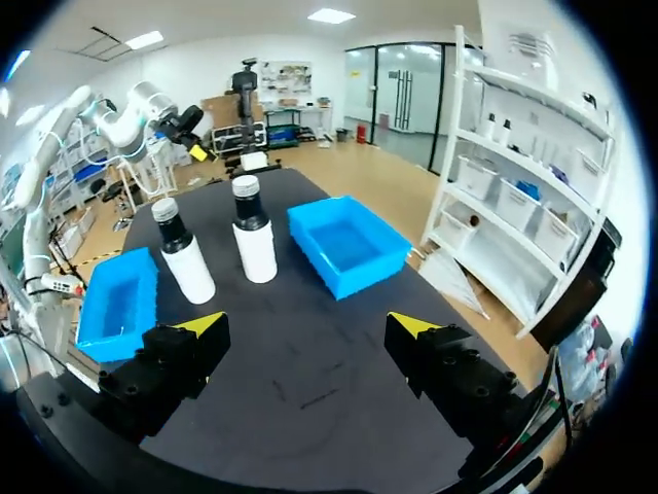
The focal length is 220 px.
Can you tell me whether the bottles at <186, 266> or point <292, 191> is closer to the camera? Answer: the bottles at <186, 266>
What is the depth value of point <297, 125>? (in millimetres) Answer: approx. 3975 millimetres
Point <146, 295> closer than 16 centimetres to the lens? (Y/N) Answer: N
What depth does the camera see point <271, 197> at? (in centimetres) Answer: approx. 68.2 centimetres
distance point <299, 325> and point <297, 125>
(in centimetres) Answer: approx. 442.6 centimetres
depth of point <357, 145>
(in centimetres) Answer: approx. 404.1 centimetres
